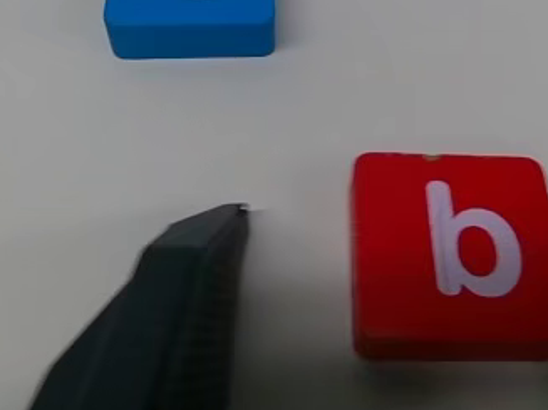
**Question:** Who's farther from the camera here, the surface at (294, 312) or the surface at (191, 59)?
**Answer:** the surface at (191, 59)

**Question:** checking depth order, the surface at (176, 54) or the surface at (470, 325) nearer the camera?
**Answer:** the surface at (470, 325)

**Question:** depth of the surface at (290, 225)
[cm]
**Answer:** 11.9 cm

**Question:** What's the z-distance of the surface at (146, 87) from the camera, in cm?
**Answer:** 13.6 cm

